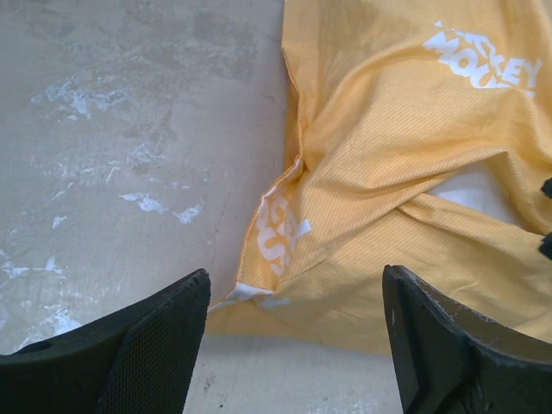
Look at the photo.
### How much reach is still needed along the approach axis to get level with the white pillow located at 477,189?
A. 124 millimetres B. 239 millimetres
A.

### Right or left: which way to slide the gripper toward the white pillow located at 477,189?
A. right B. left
A.

